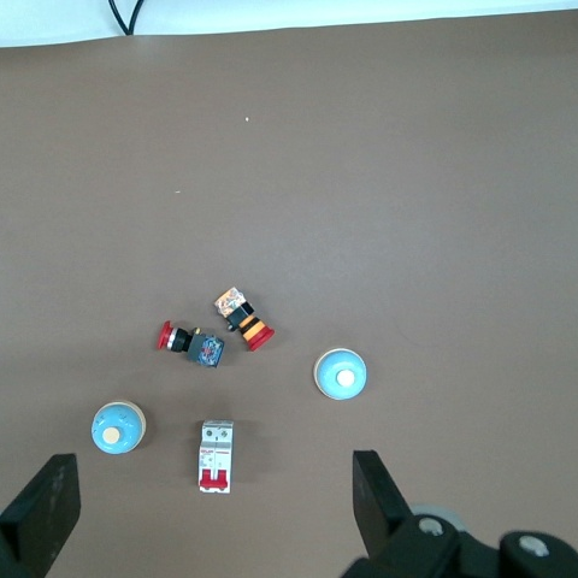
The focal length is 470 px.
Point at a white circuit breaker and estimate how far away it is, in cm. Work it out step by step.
Position in the image: (214, 460)
Endpoints: (214, 491), (217, 420)
Span in the image = sqrt((217 - 214)**2 + (491 - 420)**2) = 71 px
True span ~ 7.8 cm
Distance = focal length * true span / span in the image = 470 * 7.8 / 71 = 51.6 cm
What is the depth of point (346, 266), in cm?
58.9
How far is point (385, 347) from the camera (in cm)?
58.7
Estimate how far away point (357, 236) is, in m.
0.589
